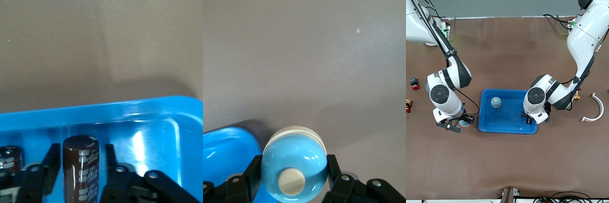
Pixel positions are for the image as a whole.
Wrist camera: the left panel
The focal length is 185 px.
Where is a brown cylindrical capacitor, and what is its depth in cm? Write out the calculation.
Location: (81, 167)
Opposite edges: (63, 169), (99, 169)
Size in the image = 99 - 63 = 36 px
Physical size ≈ 2.7 cm
Distance from the camera = focal length * physical size / size in the image = 185 * 2.7 / 36 = 13.9 cm
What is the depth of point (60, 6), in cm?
15.4
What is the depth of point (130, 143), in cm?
16.6
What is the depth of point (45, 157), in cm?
13.5
